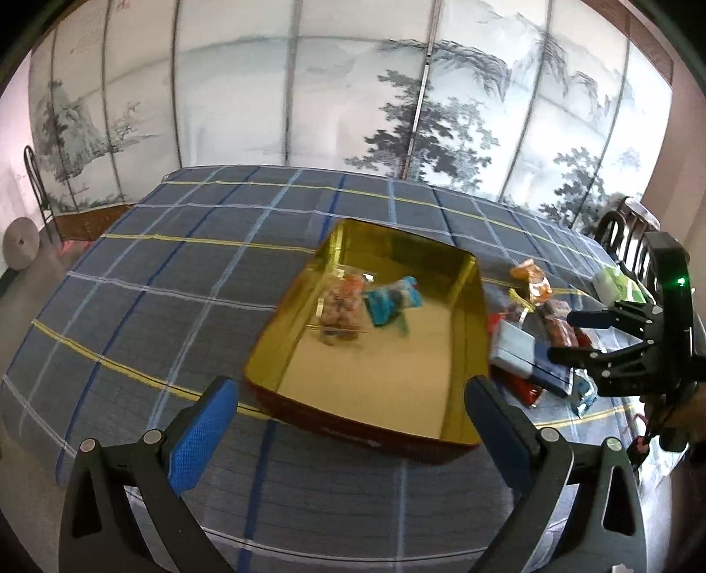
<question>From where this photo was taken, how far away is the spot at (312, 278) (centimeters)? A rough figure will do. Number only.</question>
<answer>28</answer>
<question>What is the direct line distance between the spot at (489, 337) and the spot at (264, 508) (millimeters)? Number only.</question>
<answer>226</answer>
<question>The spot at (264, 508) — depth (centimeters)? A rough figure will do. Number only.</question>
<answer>14</answer>
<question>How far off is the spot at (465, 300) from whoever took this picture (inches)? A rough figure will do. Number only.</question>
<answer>12</answer>
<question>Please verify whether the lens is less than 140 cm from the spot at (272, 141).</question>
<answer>yes</answer>
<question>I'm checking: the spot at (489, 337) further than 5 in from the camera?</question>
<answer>yes</answer>
